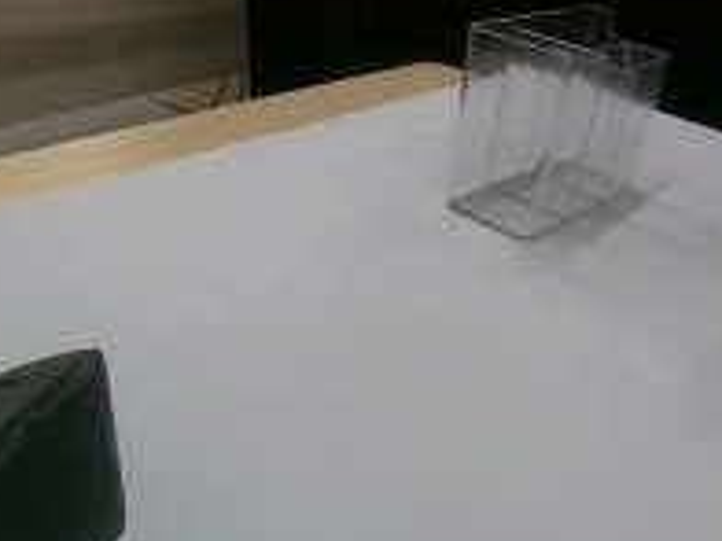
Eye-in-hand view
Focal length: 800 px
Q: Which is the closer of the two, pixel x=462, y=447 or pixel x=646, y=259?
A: pixel x=462, y=447
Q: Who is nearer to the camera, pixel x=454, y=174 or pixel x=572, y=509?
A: pixel x=572, y=509
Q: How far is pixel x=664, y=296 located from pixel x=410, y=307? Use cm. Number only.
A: 13.2
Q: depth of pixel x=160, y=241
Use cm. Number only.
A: 39.8
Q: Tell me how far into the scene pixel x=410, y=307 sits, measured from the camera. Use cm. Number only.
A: 36.2
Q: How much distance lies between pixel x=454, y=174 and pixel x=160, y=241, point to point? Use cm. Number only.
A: 16.0
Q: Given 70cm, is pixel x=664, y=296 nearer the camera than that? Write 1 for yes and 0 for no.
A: 1
